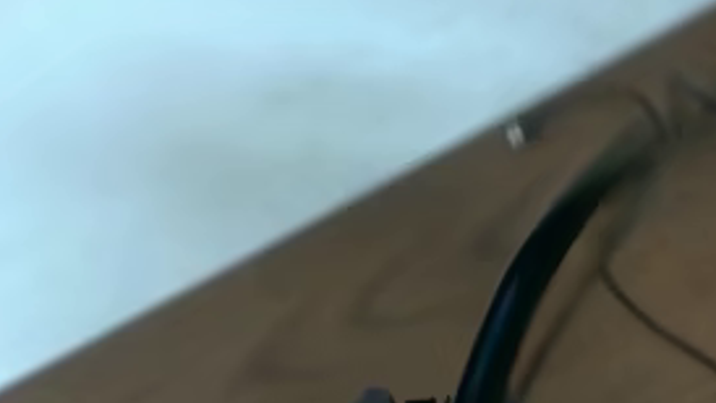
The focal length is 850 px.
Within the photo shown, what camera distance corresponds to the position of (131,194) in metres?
0.637

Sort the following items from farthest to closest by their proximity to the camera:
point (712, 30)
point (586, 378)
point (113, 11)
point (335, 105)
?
1. point (712, 30)
2. point (335, 105)
3. point (586, 378)
4. point (113, 11)

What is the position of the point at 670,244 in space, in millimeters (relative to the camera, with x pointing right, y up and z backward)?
(236, -32, -626)

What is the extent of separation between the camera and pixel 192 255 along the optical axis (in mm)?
713

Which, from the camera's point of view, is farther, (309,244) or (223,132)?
(309,244)

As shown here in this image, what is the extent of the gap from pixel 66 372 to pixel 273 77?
1.052ft

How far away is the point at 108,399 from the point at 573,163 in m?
0.420

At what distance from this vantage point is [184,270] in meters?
0.723

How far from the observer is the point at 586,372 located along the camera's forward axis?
0.598 meters

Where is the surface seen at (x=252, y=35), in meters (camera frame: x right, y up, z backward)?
(-0.069, 0.111, -0.569)

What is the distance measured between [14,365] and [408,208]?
1.136ft

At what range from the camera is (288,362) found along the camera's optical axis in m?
0.677

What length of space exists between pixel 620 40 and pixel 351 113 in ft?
0.824

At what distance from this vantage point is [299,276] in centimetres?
71.6

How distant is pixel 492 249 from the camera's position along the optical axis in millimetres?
672

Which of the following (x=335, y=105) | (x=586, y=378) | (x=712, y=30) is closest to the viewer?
(x=586, y=378)

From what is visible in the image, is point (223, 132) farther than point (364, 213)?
No

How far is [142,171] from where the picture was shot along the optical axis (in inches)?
24.58

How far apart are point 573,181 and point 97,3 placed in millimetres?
384

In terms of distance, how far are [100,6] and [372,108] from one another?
0.227 meters

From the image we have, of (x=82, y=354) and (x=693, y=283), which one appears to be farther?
(x=82, y=354)

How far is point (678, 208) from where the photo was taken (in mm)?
639

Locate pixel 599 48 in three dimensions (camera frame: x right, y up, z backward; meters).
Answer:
(0.209, 0.132, -0.713)
